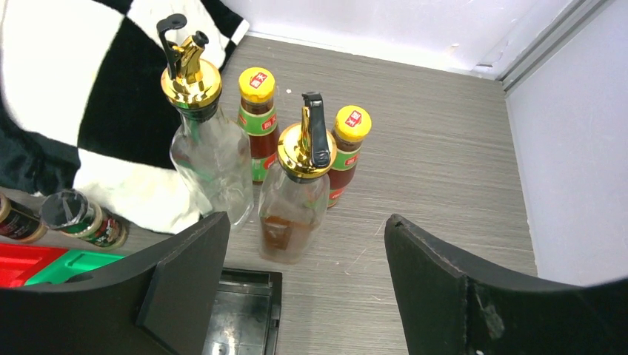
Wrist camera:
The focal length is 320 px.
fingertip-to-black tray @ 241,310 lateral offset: left by 8 centimetres
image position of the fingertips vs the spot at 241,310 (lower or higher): higher
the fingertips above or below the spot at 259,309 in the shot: above
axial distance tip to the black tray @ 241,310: 4 centimetres
